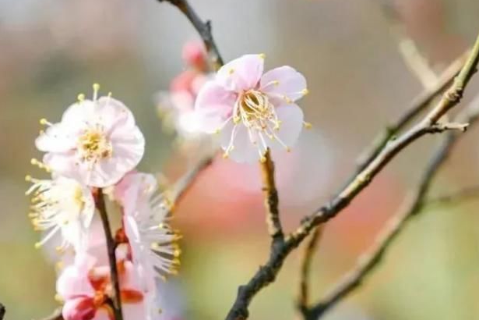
In camera coordinates, the single open flower at <252, 108> has a depth of 36.1 centimeters.
In camera coordinates, point <256, 126> has a depth of 35.9 centimeters.
In camera coordinates, point <97, 140> has a depth of 35.5 centimeters.
